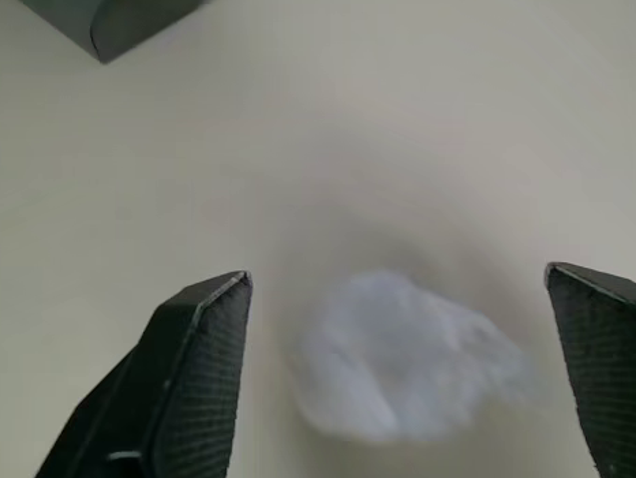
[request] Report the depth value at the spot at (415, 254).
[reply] approximately 15.9 centimeters
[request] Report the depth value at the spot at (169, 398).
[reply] approximately 6.3 centimeters
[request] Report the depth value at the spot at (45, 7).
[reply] approximately 20.6 centimeters
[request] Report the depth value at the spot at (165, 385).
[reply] approximately 6.3 centimeters
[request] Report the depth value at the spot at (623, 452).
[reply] approximately 7.1 centimeters
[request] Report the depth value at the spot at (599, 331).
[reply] approximately 7.9 centimeters
